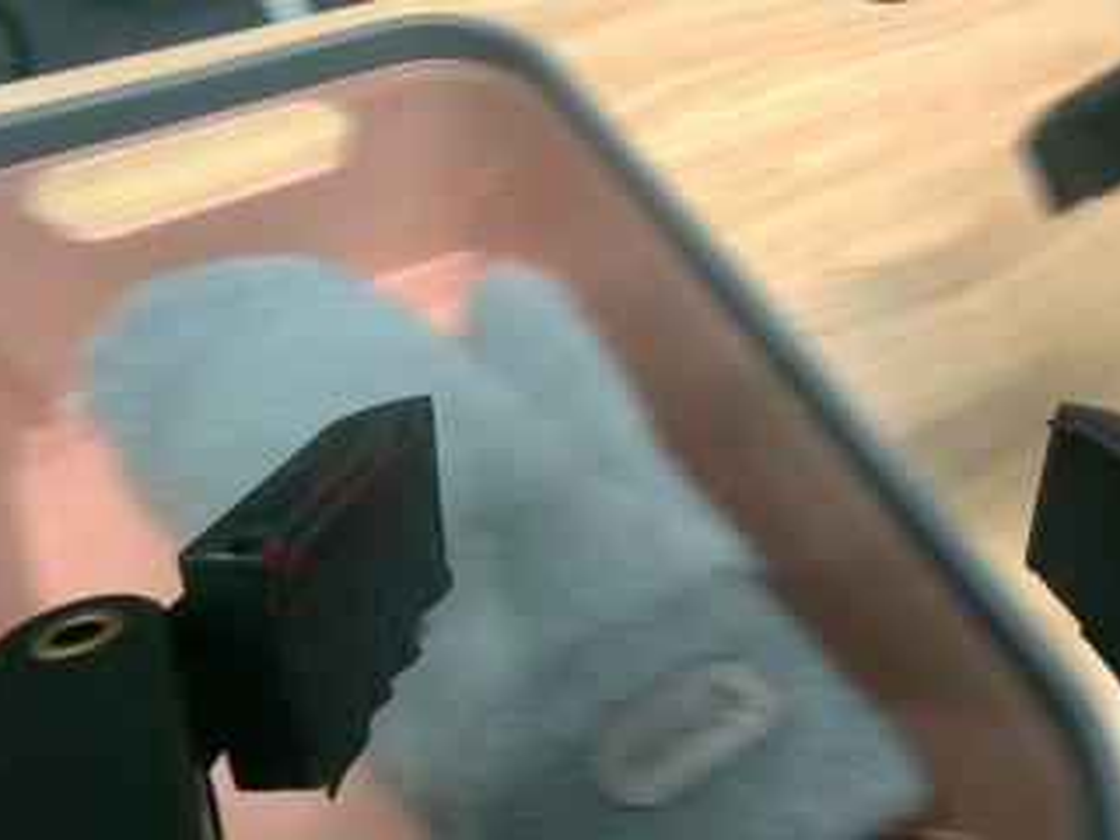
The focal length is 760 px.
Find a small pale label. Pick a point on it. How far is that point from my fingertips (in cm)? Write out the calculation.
Where the fingertips would meet: pixel (733, 471), depth ≈ 11.4 cm
Small pale label: pixel (698, 726), depth ≈ 14.3 cm
Forward = object depth − fingertip depth = 14.3 − 11.4 = 2.9 cm
Right of the fingertips ≈ -0.4 cm
Down from the fingertips ≈ 5.0 cm
Straight-line distance = √(forward² + right² + down²) = √(2.9² + (-0.4)² + 5.0²) = 5.8 cm
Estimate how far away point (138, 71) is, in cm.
32.4
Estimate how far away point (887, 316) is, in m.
0.29
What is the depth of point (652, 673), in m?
0.15
